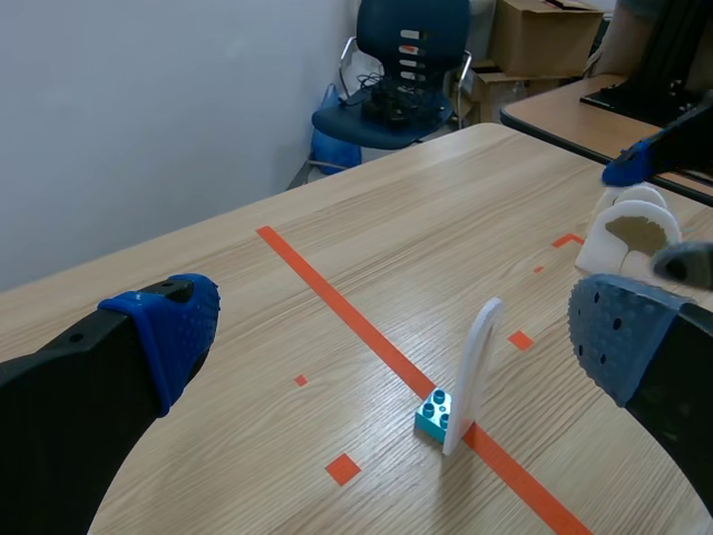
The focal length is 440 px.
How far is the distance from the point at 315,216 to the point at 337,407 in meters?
0.295

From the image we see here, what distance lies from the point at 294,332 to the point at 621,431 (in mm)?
301

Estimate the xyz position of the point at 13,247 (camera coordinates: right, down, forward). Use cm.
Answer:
(-58.9, -4.8, 73.6)

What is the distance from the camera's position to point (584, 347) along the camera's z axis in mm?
104

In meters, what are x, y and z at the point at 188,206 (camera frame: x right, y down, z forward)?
(-0.478, -0.193, 1.214)

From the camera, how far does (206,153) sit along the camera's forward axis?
1252 millimetres

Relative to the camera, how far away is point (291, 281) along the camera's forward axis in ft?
1.630

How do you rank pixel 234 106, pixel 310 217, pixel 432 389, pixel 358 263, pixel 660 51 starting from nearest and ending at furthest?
pixel 432 389, pixel 358 263, pixel 310 217, pixel 660 51, pixel 234 106

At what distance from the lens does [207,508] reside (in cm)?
31.2

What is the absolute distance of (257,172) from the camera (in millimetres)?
1595

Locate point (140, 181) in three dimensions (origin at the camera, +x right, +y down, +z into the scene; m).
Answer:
(-0.507, -0.220, 1.004)

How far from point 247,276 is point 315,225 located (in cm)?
12.4

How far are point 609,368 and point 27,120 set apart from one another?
0.912m

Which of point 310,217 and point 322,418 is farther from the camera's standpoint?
point 310,217

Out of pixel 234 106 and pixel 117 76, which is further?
pixel 234 106

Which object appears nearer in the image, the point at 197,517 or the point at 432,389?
the point at 197,517

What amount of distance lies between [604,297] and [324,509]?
282mm

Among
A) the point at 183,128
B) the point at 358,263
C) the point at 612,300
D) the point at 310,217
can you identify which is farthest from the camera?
the point at 183,128

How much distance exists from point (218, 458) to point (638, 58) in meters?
1.274

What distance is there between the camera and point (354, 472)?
1.092 ft

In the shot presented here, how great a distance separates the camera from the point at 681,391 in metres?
0.079

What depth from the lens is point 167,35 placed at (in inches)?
39.25

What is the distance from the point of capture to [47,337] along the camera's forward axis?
43.1 cm
